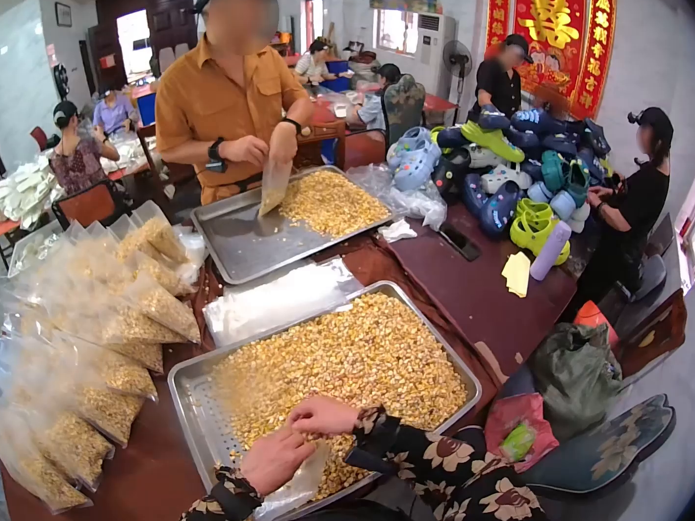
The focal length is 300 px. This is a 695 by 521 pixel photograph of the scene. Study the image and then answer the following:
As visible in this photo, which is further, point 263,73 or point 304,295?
point 263,73

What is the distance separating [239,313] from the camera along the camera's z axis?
660 mm

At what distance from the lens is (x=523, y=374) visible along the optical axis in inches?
45.13

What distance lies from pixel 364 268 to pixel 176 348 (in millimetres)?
550

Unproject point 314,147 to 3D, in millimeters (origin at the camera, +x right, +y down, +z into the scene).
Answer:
(-159, -578, 1463)

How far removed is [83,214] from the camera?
1459mm

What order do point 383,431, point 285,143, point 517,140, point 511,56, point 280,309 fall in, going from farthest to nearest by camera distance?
point 511,56
point 517,140
point 285,143
point 280,309
point 383,431

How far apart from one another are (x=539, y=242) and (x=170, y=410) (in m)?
1.23

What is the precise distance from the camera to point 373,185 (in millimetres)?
1183

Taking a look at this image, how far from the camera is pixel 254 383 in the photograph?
1.816 feet

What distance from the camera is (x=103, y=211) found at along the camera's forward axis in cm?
145.1

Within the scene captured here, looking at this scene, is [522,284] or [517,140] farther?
[517,140]

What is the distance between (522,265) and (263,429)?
37.51 inches

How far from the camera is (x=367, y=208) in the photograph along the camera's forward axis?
38.88 inches

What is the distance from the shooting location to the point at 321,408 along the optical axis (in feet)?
1.37

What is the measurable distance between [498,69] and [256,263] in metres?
2.25

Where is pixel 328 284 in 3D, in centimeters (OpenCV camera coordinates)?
(-5.0, 6.2, 78.8)

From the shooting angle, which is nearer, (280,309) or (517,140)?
(280,309)

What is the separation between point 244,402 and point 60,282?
54.2 centimetres

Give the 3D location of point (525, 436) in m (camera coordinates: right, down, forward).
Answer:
(0.692, 0.638, 0.837)

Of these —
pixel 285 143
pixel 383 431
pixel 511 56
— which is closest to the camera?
pixel 383 431

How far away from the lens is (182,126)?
78.0cm

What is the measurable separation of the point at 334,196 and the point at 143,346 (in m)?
0.77
